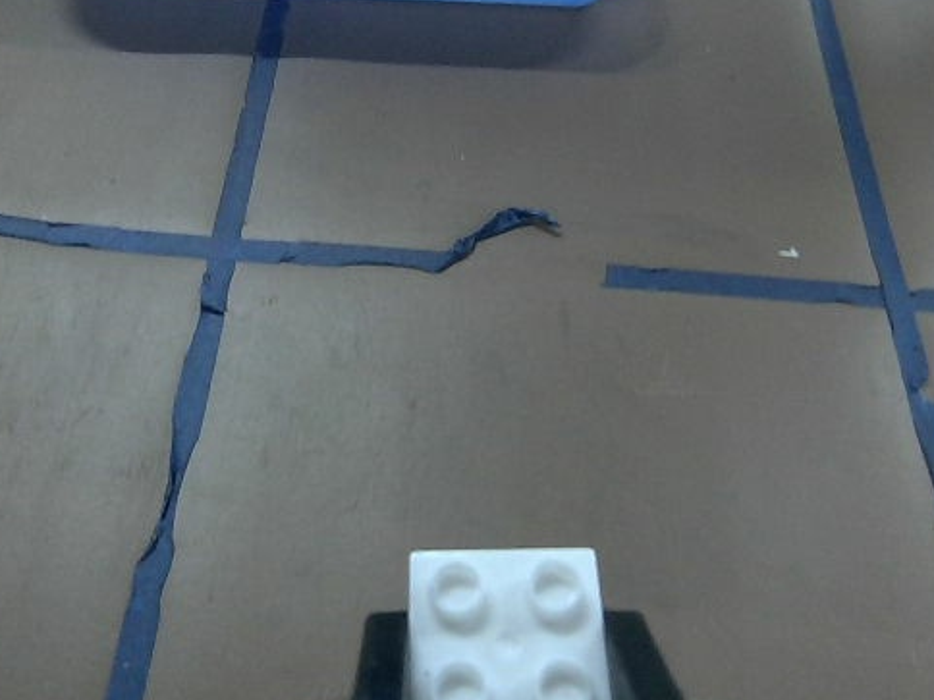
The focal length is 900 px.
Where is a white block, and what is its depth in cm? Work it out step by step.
Location: (508, 677)
Opposite edges: (410, 660), (604, 660)
Span in the image = 604 - 410 = 194 px
True span ≈ 3.1 cm
Depth = focal length · true span / span in the image = 900 · 3.1 / 194 = 14.4 cm
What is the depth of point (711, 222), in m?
0.33
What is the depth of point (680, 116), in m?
0.36
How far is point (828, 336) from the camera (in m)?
0.31
